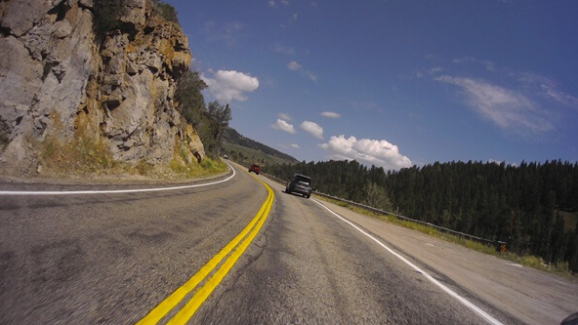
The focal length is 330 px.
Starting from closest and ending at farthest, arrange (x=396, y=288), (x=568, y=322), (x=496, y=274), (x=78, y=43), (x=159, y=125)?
(x=568, y=322) < (x=396, y=288) < (x=496, y=274) < (x=78, y=43) < (x=159, y=125)

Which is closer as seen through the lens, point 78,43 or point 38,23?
point 38,23

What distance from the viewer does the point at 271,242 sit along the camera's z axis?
701cm

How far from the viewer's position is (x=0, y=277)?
9.58ft

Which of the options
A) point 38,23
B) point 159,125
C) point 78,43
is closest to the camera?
point 38,23

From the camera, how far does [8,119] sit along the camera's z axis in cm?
1027

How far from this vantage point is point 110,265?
375 centimetres

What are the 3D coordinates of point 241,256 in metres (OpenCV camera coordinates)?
(-0.77, 1.52, 5.32)

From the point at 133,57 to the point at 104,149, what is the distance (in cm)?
692

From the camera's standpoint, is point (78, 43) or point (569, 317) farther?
point (78, 43)

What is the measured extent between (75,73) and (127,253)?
13.1 m

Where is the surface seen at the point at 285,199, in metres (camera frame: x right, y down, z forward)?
(-0.22, 2.43, 21.41)

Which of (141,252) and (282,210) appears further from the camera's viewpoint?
(282,210)

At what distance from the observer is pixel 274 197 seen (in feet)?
69.0

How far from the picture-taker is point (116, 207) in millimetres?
7326

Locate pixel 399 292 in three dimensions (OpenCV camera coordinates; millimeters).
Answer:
(1645, 1929, 4880)

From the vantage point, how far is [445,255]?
34.5 feet

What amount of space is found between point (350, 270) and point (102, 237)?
3.99m

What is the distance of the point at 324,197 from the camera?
3775 centimetres

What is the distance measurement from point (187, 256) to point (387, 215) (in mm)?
23086

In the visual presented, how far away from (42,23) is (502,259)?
19.8m

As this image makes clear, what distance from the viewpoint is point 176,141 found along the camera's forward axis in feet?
95.1

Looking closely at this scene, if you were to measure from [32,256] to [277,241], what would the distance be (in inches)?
179
